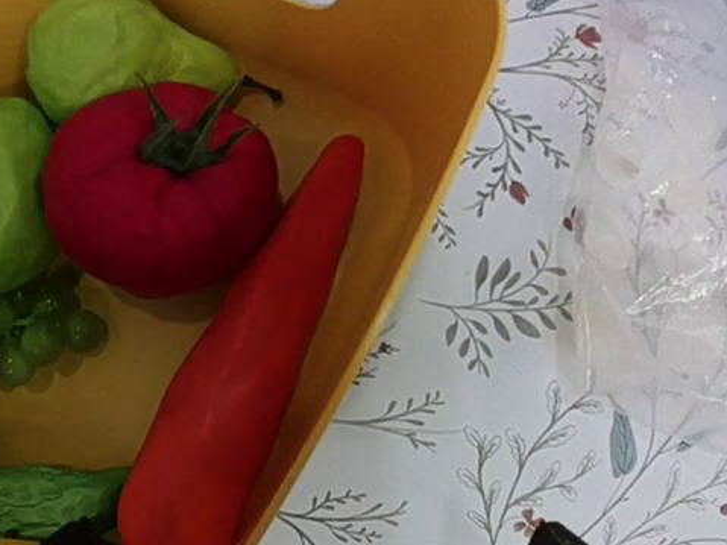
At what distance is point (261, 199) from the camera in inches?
6.59

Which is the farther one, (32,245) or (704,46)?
(704,46)

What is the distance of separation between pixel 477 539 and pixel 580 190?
0.496 feet

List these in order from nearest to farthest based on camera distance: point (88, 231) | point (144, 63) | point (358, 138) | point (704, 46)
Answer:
1. point (88, 231)
2. point (144, 63)
3. point (358, 138)
4. point (704, 46)

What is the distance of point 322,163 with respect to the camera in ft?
0.631

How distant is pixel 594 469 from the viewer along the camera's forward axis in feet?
0.615

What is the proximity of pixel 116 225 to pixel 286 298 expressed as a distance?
6.2cm

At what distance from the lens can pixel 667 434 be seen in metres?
0.190

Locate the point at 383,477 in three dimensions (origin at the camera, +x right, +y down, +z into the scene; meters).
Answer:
(0.009, 0.078, 0.189)

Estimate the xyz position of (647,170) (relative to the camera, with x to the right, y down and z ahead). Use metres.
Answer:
(0.133, -0.048, 0.214)

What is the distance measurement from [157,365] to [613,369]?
18.8 cm

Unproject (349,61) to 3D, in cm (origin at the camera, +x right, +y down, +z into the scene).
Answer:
(-0.4, -8.0, 18.5)

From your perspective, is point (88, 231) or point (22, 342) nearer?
point (88, 231)

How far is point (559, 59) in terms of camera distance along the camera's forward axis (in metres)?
0.228

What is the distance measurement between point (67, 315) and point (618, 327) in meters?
0.228

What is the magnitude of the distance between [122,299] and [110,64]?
0.098 meters

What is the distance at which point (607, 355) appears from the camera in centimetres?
19.7

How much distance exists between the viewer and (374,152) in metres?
0.211

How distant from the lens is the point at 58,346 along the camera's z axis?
178 mm

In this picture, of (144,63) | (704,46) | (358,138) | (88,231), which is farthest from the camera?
(704,46)

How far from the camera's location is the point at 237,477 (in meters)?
0.157

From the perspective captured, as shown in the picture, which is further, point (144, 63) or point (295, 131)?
point (295, 131)

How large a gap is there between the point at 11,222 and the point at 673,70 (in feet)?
1.015
